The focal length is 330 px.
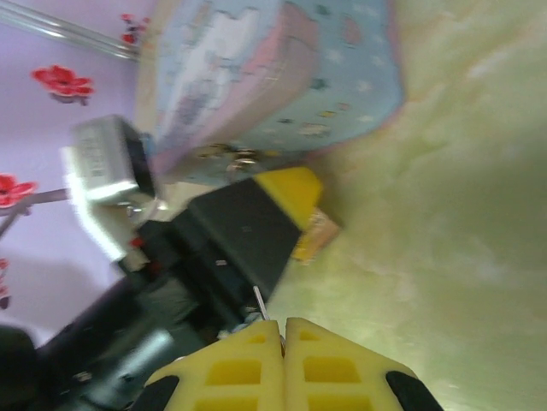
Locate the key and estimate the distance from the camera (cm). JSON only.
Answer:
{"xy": [259, 301], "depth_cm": 15.5}

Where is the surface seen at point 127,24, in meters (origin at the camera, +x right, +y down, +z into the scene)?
(-0.339, -0.415, 0.754)

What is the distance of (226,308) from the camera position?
15.1cm

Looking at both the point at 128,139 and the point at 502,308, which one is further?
the point at 128,139

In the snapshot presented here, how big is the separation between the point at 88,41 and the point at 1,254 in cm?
50.9

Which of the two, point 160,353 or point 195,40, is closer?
point 160,353

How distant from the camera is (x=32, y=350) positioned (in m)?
0.145

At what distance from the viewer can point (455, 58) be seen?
0.467ft

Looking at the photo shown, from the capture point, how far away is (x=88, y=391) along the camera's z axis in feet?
0.494

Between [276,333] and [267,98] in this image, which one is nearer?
[276,333]

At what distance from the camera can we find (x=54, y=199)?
0.704 m

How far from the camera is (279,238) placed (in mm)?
157

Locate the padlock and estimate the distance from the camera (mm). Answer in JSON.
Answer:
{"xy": [314, 235], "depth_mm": 184}

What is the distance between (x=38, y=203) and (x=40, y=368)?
0.674 metres

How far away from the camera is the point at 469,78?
0.136 meters

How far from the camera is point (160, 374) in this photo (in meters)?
0.065

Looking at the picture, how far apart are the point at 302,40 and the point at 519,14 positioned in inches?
3.21

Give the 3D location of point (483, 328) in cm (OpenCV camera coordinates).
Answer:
(7.7, 4.5, 12.3)

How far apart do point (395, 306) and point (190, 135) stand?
14.0 centimetres
